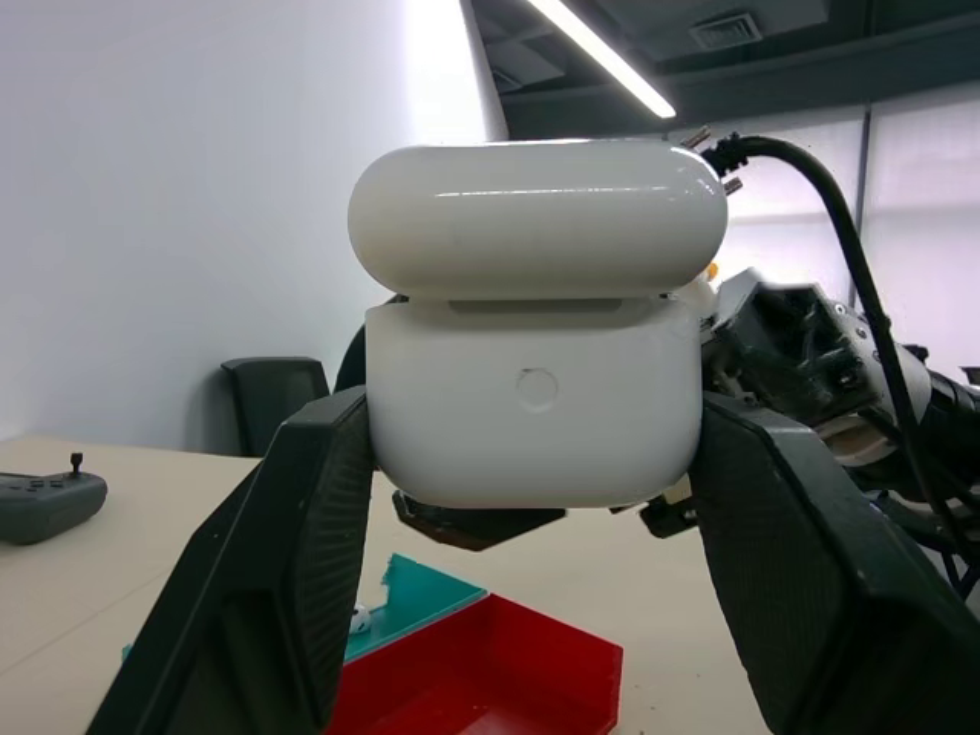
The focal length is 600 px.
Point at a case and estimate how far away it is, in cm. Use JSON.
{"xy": [536, 322], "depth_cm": 8.6}
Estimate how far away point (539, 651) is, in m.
0.285
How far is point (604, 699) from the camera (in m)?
0.262
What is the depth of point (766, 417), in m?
0.079
